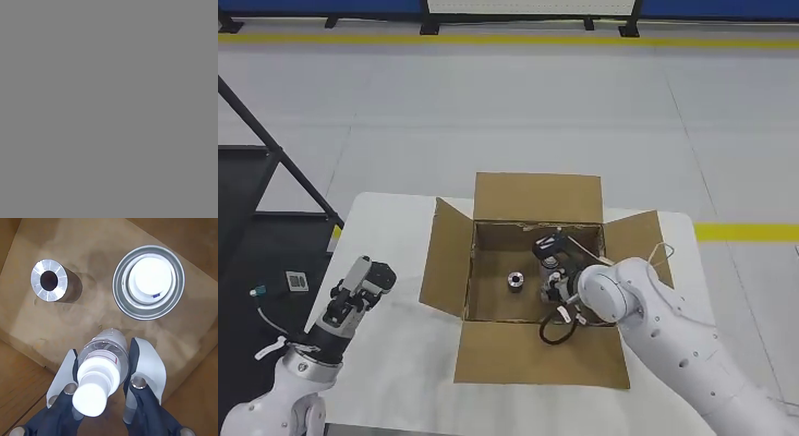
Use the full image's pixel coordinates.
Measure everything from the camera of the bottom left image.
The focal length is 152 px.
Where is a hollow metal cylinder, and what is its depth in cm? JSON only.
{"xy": [49, 280], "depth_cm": 15.3}
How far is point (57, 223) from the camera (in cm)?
17.5
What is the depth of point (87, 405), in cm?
6.7
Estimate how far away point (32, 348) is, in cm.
22.4
